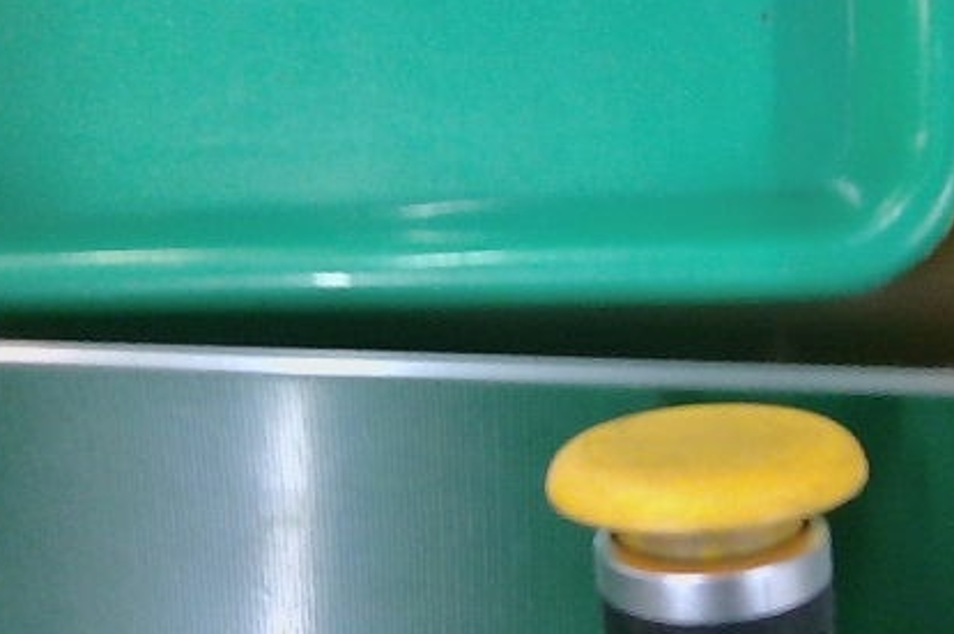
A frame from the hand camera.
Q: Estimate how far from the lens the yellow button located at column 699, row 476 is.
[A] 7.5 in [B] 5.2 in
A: [B]
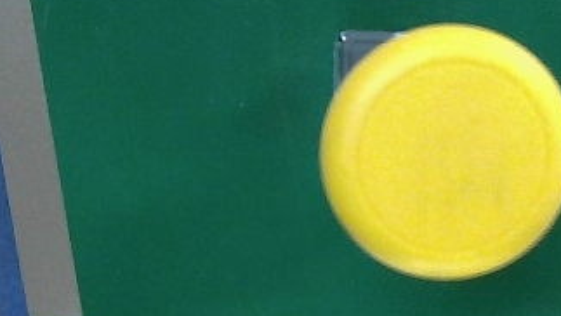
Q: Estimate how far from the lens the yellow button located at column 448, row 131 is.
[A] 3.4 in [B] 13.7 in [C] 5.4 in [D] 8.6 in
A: [C]
